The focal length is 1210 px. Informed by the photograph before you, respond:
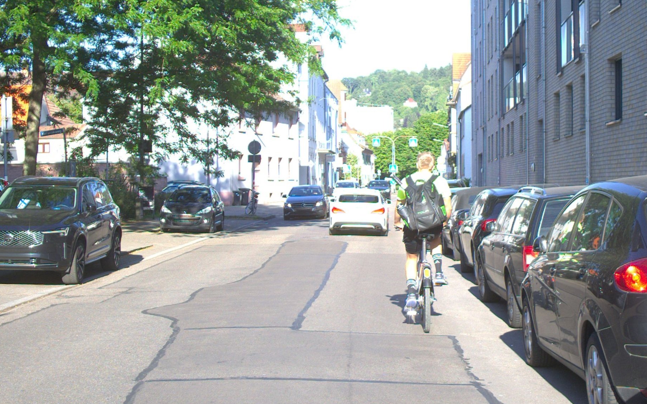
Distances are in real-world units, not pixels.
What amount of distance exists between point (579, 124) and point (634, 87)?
26.5ft

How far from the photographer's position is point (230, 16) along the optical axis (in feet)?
112

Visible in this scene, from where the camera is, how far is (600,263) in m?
7.99

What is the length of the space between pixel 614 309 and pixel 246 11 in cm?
2445

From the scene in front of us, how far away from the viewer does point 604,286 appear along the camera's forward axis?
752cm

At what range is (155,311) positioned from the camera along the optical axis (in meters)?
15.0

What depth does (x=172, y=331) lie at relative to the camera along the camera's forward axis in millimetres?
12794

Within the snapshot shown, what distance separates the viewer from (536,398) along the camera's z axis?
352 inches

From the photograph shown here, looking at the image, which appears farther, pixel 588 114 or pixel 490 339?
pixel 588 114

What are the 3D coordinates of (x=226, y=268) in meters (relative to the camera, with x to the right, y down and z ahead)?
(-1.81, 1.22, 22.62)

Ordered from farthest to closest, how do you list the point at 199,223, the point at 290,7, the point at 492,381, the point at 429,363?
1. the point at 199,223
2. the point at 290,7
3. the point at 429,363
4. the point at 492,381

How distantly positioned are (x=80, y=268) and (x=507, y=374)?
11232 mm

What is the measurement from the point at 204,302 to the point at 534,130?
1102 inches

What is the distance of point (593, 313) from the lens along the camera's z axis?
25.7 ft

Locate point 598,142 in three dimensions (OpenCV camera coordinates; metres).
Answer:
(5.88, -1.27, 25.91)

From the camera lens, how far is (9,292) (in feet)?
60.6

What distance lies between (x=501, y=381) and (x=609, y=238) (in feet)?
6.74

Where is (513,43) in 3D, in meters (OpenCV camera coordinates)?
(8.37, -6.93, 53.40)

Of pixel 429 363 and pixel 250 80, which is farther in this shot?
pixel 250 80

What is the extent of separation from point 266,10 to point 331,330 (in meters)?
19.4

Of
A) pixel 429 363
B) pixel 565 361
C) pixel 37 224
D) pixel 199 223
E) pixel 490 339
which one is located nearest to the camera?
pixel 565 361

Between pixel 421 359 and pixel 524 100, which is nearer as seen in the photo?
pixel 421 359

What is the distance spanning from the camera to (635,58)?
22426mm
